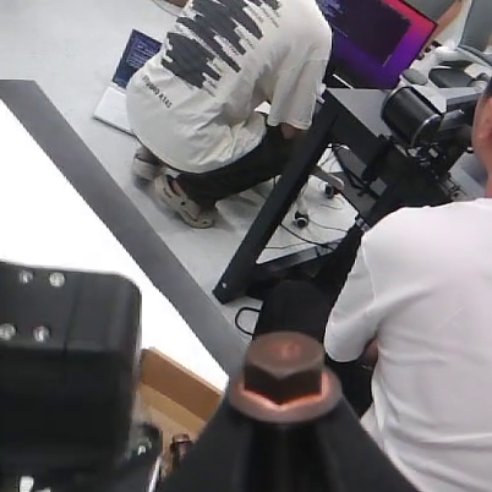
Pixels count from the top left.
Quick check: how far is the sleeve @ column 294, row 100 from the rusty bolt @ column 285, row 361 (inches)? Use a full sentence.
The segment joining the sleeve @ column 294, row 100 and the rusty bolt @ column 285, row 361 has a length of 68in.
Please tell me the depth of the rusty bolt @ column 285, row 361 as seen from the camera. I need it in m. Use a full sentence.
The estimated depth of the rusty bolt @ column 285, row 361 from the camera is 0.10m.
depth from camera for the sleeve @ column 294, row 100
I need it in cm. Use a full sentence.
The camera is separated from the sleeve @ column 294, row 100 by 175cm.
